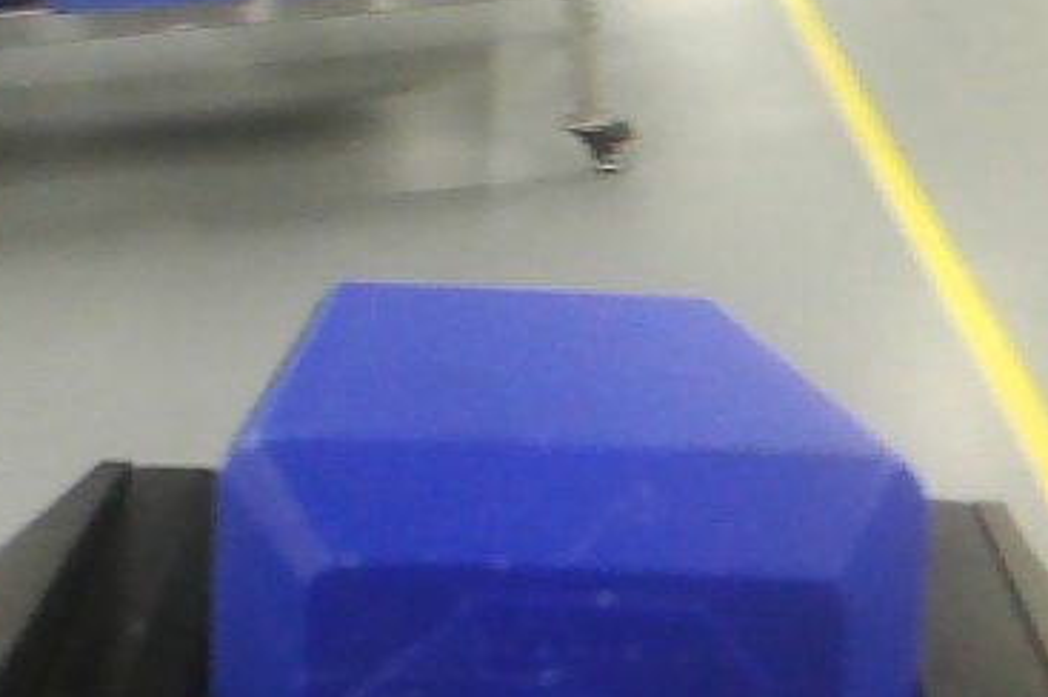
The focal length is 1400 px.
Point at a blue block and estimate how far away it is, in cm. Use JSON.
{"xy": [566, 578], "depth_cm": 7.6}
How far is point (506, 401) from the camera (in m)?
0.091
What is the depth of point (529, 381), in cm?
9.5
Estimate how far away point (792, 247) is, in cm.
214.9
